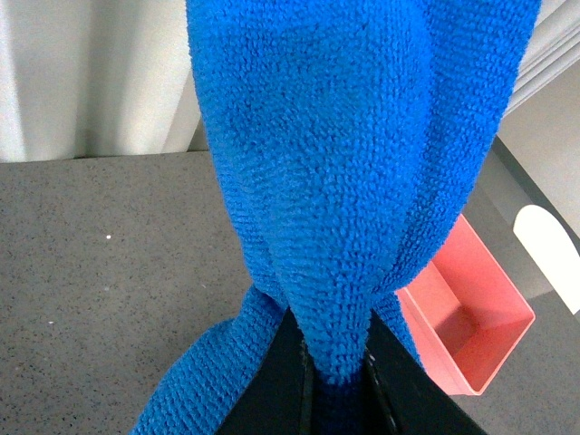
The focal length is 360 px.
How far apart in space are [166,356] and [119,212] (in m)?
0.194

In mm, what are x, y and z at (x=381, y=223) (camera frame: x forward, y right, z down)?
(74, 19, 0)

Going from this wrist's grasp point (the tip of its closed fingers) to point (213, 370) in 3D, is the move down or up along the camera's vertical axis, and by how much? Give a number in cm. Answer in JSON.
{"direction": "down", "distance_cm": 1.9}

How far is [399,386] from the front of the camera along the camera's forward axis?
64 mm

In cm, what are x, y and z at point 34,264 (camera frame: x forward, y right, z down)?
(38.4, -27.4, 4.4)

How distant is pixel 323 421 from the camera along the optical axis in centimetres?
7.0

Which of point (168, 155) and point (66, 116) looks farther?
point (168, 155)

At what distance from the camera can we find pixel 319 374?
6.8cm

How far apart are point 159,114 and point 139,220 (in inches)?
5.47

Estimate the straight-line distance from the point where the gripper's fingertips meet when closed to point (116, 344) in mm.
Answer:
355

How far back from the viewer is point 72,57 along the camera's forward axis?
1.202 ft

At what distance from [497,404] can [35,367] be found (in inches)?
25.83

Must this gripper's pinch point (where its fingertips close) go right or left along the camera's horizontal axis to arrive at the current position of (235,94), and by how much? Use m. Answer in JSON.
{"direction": "left", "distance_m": 0.022}

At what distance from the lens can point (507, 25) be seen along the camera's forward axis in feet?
0.274

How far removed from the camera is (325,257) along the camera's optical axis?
71 millimetres

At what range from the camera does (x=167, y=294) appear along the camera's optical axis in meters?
0.435

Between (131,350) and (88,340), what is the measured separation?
0.145ft

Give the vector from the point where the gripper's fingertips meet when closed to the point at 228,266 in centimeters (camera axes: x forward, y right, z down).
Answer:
(39.6, -9.3, 3.9)

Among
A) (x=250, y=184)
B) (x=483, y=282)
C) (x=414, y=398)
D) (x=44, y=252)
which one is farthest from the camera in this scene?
(x=483, y=282)

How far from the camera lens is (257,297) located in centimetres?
10.8

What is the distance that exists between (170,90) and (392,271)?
0.417m

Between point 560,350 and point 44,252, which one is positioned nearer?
point 44,252

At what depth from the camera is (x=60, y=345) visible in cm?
35.6

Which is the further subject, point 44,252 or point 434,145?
point 44,252

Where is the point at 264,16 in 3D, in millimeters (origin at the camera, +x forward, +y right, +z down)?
(83, -6, -48)

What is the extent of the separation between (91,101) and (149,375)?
0.331 meters

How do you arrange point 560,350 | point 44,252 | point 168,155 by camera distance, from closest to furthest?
1. point 44,252
2. point 168,155
3. point 560,350
